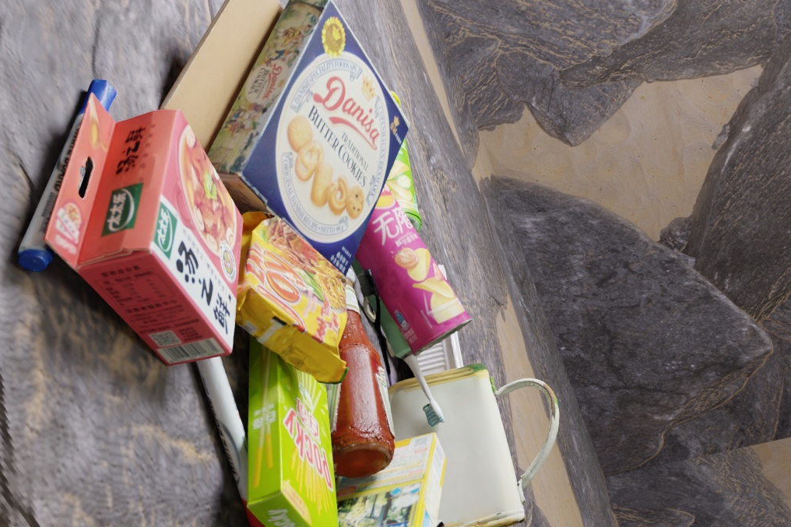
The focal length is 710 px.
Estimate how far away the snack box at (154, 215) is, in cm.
41.5
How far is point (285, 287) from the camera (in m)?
0.50
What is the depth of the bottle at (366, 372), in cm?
63.0
